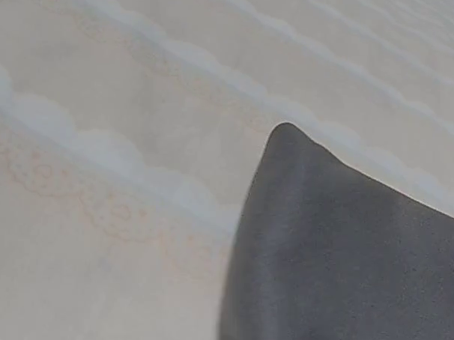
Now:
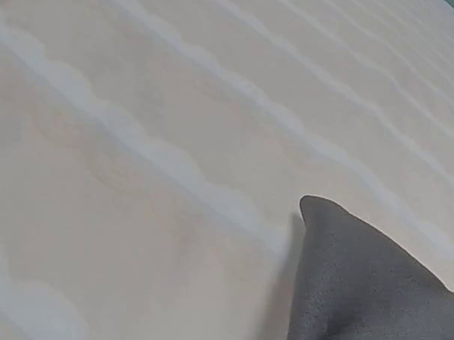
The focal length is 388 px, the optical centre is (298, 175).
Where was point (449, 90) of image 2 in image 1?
out of view
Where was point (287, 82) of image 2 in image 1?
out of view
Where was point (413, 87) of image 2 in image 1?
out of view
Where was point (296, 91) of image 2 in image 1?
out of view
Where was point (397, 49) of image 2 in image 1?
out of view
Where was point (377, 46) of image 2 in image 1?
out of view
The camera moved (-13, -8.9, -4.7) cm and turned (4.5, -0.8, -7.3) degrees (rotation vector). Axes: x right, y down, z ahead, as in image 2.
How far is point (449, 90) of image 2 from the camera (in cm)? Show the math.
Same point in image 1: out of view, so can't triangulate
Depth by eye ≈ 44.2 cm
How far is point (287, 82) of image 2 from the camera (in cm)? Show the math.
Same point in image 1: out of view, so can't triangulate
Depth by eye ≈ 24.3 cm
